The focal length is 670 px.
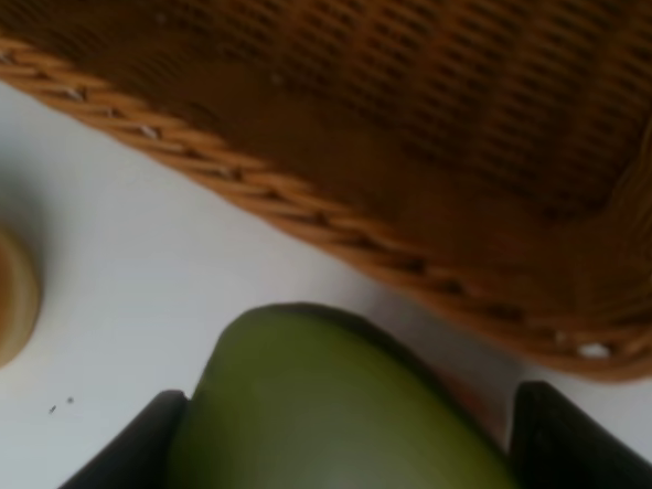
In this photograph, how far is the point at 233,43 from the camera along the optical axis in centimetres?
24.7

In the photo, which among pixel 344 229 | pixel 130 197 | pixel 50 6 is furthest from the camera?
pixel 130 197

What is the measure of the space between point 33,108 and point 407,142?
15.8 centimetres

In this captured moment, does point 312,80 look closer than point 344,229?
No

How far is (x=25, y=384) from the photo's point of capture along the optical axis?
288mm

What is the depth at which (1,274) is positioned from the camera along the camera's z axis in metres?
0.247

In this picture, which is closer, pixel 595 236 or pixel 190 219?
pixel 595 236

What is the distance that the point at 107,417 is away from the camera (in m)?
0.280

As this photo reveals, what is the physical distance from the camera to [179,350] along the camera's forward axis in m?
0.271

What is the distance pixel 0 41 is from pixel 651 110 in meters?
0.204

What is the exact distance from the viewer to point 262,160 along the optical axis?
18.8cm

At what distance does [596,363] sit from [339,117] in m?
0.117

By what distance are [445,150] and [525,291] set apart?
0.071 meters

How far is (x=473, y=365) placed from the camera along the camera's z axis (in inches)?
9.60

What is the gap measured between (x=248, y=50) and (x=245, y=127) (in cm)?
5.5

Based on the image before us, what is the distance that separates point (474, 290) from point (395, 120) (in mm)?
83

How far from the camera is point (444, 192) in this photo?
8.53 inches

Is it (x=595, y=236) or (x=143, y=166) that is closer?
(x=595, y=236)

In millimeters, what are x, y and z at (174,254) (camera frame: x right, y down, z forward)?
(-61, 4, 270)

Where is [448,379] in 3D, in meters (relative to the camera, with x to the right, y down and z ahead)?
(0.045, 0.049, 0.246)

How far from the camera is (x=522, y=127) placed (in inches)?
8.92

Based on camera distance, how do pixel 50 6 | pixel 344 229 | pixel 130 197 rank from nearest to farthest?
pixel 344 229, pixel 50 6, pixel 130 197

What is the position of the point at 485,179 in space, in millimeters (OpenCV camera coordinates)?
(55, -22, 230)
